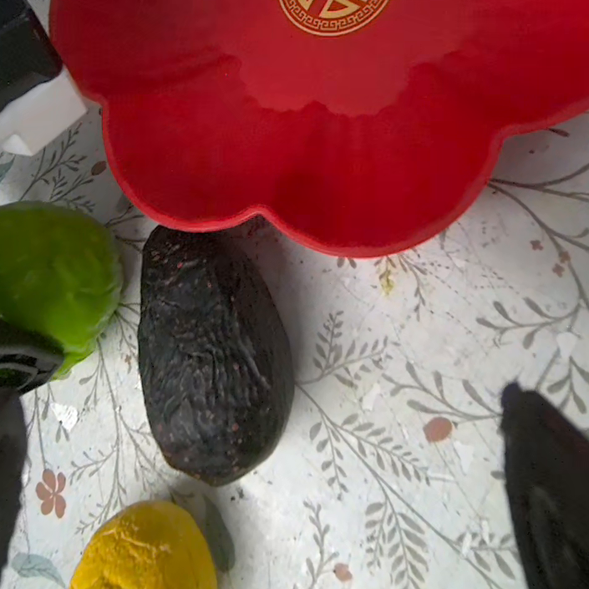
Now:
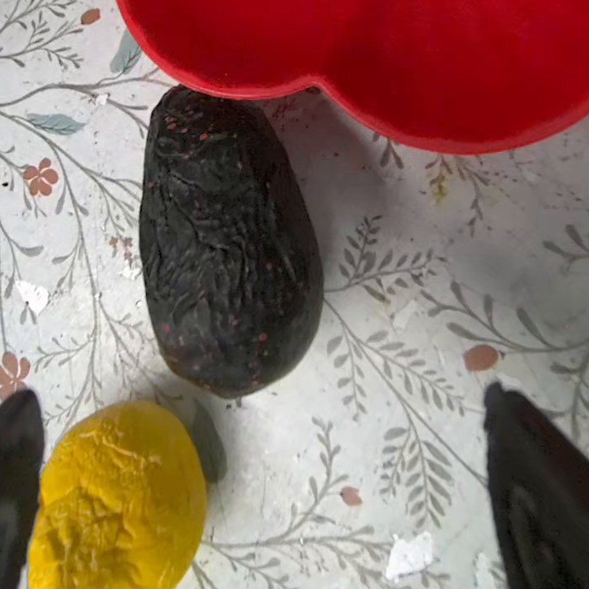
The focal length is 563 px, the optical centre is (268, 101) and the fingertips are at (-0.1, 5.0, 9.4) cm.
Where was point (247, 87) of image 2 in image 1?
[209, 221]
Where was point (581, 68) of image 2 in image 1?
[465, 171]
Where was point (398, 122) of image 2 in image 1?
[324, 235]
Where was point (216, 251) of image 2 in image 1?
[193, 358]
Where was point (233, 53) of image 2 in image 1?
[201, 194]
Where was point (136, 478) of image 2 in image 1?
[149, 566]
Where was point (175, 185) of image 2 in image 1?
[160, 307]
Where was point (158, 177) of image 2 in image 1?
[148, 302]
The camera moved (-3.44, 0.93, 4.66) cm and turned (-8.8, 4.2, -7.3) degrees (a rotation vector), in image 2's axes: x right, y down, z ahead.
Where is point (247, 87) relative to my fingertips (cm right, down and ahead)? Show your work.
Same point in image 1: (209, 221)
Lens distortion: small
Corrected for the turn = (209, 221) rotated by (8.8, -4.2, 7.3) degrees = (159, 123)
Shift in x = 159 - 247 = -88 px
Pixels from centre = 159 - 268 = -109 px
Depth = (focal length * move right - pixels from centre * move ahead) / shift = (563 * (-3.44) - (-109) * 4.66) / (-88) = (-1936.72 - (-507.94)) / (-88) = -1428.78 / (-88) = 16.2 cm
Right of the camera = (x - centre x) * depth / focal length = (247 - 268) * 16.2 / 563 = -0.6 cm
Down from the camera = (y - centre y) * depth / focal length = (87 - 101) * 16.2 / 563 = -0.4 cm
From the fingertips = (right, down, depth) - fingertips = (-0.6, -0.4, 16.2) - (-0.1, 5.0, 9.4) = (-0.5, -5.4, 6.8) cm
Is that point where the fingertips would close? no
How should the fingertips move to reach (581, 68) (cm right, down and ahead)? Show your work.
Same point in image 1: (465, 171)
Lens distortion: small
Corrected for the turn = (465, 171) rotated by (8.8, -4.2, 7.3) degrees = (413, 105)
Shift in x = 413 - 581 = -168 px
Pixels from centre = 413 - 268 = 145 px
Depth = (focal length * move right - pixels from centre * move ahead) / shift = (563 * (-3.44) - 145 * 4.66) / (-168) = (-1936.72 - 675.7) / (-168) = -2612.42 / (-168) = 15.6 cm
Right of the camera = (x - centre x) * depth / focal length = (581 - 268) * 15.6 / 563 = 8.7 cm
Down from the camera = (y - centre y) * depth / focal length = (68 - 101) * 15.6 / 563 = -0.9 cm
From the fingertips = (right, down, depth) - fingertips = (8.7, -0.9, 15.6) - (-0.1, 5.0, 9.4) = (8.8, -5.9, 6.2) cm
Is that point where the fingertips would close? no
